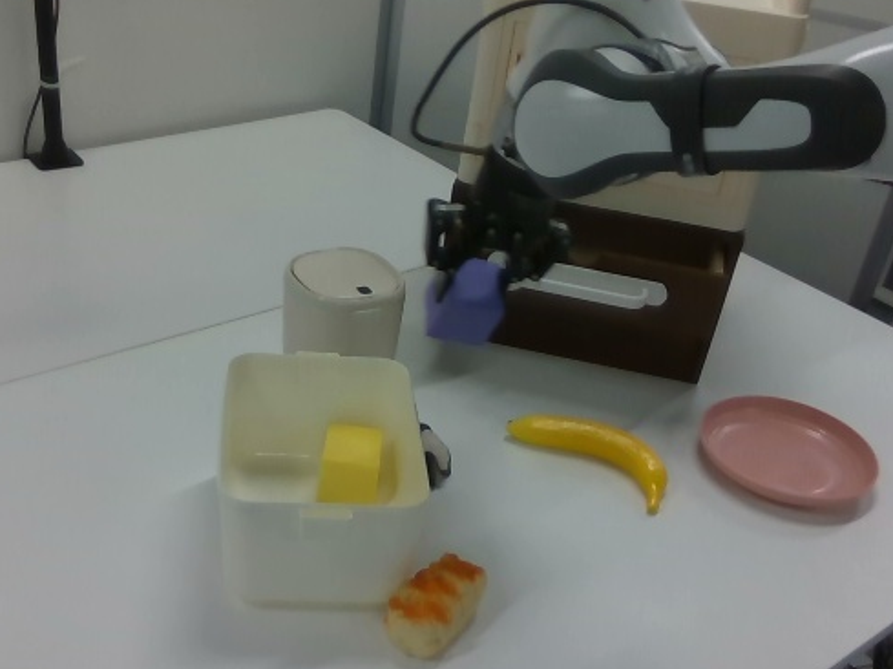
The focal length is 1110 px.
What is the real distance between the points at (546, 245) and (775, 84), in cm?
37.9
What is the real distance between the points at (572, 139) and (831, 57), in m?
0.168
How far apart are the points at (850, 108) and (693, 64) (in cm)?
17.6
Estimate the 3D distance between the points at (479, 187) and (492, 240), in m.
0.060
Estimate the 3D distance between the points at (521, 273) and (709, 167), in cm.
34.2
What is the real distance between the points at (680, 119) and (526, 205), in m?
0.251
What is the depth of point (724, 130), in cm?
68.5
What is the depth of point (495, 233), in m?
0.987
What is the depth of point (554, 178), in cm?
77.9
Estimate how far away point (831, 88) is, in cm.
63.9
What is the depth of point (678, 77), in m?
0.702
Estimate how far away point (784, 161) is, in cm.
67.1
